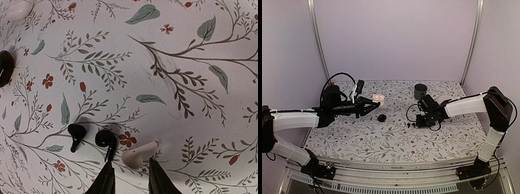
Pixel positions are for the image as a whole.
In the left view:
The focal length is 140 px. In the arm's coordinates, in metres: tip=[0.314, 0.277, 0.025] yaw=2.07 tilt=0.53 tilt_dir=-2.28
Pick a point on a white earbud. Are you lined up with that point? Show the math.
White earbud: pixel (137, 155)
Where the gripper would land: (133, 161)
Gap right in the picture ≈ 0.003 m
Gap up in the picture ≈ 0.005 m
Picture right, in the arm's axes = (cos(yaw), sin(yaw)) = (cos(2.07), sin(2.07)) = (-0.479, 0.878)
Picture up, in the arm's axes = (-sin(yaw), cos(yaw)) = (-0.878, -0.479)
Move = gap right × picture right + gap up × picture up = 0.003 × (-0.479, 0.878) + 0.005 × (-0.878, -0.479) = (-0.006, 0.000) m
Target = tip + move = (0.314, 0.277) + (-0.006, 0.000) = (0.308, 0.277) m
Distance to move = √((-0.006)² + 0.000²) = 0.006 m
Lined up (within 0.02 m)? 0.006 < 0.02, so yes
